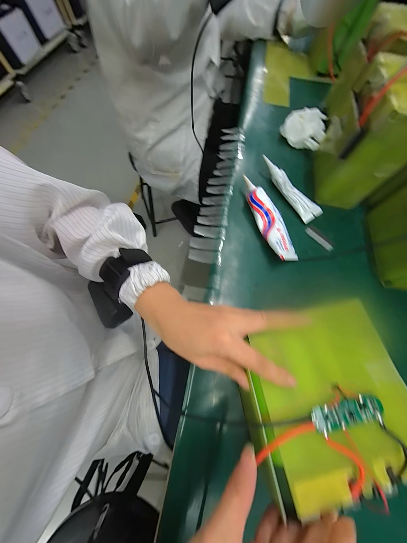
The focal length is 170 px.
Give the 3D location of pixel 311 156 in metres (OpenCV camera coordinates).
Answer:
(0.230, -0.243, 0.366)

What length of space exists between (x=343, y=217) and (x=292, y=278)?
16.1 centimetres

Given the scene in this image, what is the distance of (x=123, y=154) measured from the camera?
1.46 metres

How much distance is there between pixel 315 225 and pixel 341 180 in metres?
0.08

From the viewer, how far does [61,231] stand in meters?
0.19

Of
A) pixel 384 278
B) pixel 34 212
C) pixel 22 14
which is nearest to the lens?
pixel 34 212

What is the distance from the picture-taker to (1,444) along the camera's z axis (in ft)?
0.37

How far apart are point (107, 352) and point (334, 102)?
0.80 metres

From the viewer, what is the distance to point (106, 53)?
17.95 inches

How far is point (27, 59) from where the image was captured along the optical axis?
1174mm

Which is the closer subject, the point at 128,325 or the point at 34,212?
the point at 34,212

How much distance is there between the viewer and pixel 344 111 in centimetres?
47.1

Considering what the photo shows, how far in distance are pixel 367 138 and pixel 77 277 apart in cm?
44.9

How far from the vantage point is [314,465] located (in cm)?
13.9

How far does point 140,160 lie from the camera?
650mm

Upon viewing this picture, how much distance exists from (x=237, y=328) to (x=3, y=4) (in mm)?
2116

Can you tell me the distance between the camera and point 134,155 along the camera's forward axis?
0.69m

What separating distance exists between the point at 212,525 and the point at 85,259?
24.3cm

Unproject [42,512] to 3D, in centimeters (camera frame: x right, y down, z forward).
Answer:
(-16.4, 24.6, 17.6)

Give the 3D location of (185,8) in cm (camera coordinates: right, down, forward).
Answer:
(-3.5, -51.3, 33.6)

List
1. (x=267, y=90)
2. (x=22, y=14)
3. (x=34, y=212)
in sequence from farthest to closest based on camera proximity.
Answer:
(x=22, y=14) > (x=267, y=90) > (x=34, y=212)

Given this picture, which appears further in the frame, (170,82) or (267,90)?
(267,90)

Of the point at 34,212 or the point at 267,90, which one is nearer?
the point at 34,212
